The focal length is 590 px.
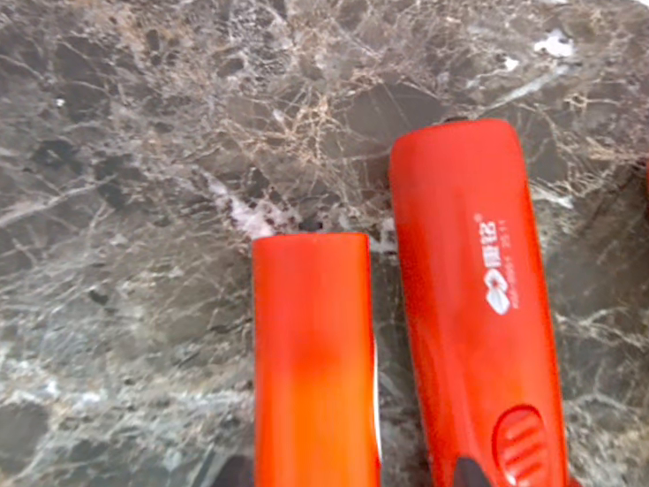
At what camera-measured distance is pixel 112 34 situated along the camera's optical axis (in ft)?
0.527

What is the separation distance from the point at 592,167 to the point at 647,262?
3.3 centimetres

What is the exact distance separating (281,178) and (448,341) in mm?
62

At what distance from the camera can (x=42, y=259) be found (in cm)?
16.1

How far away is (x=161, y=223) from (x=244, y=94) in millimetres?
40

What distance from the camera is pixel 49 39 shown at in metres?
0.159

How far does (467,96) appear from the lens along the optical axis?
17.4cm

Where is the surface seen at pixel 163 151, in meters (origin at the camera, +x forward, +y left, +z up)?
(0.164, 0.044, 0.025)

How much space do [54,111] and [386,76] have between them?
9.2 cm

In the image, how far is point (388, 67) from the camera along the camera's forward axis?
17.1cm

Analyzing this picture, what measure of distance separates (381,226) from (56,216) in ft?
0.289

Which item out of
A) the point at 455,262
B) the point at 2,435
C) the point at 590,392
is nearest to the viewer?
the point at 455,262

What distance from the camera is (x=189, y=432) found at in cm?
16.7

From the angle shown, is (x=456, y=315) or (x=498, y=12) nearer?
(x=456, y=315)

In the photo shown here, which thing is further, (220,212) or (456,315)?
(220,212)

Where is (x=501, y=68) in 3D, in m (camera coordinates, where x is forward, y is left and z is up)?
(0.175, -0.055, 0.051)

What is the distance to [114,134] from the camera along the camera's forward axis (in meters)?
0.162

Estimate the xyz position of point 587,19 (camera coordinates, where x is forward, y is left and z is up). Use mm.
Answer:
(178, -84, 67)

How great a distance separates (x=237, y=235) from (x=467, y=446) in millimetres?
77

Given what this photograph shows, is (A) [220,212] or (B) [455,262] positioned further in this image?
(A) [220,212]

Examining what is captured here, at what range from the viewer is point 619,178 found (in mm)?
182

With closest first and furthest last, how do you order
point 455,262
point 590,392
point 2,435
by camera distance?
point 455,262 → point 2,435 → point 590,392

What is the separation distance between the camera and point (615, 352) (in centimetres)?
18.4
